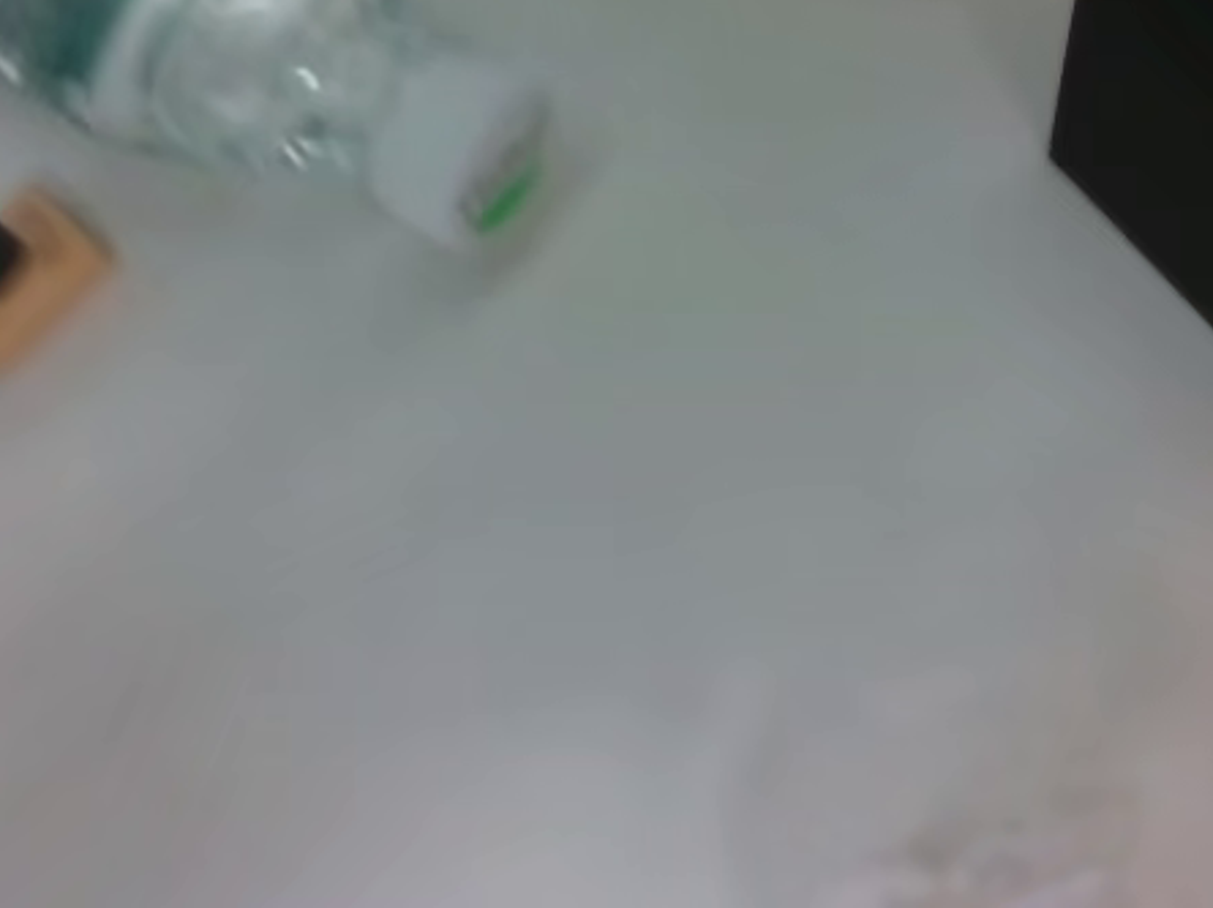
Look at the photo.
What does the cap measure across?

~0.028 metres

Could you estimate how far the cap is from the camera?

~0.268 metres

